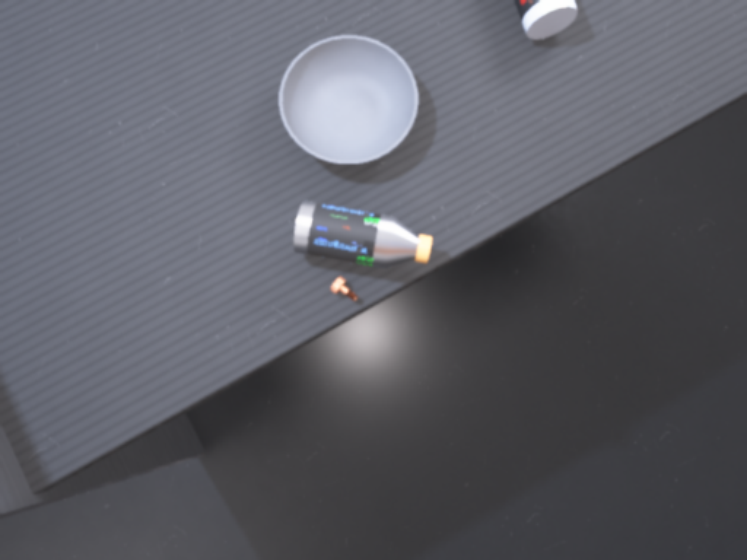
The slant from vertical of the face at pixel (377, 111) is 88 deg.
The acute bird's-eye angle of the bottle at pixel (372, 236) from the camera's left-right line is 11 deg.
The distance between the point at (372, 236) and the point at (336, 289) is 8 cm.
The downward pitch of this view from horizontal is 79 deg.
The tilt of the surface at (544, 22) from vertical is 1 deg.
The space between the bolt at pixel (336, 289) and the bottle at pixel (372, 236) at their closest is 2 cm.
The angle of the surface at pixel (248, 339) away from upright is 90 deg.
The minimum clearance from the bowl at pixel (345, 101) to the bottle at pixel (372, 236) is 5 cm.
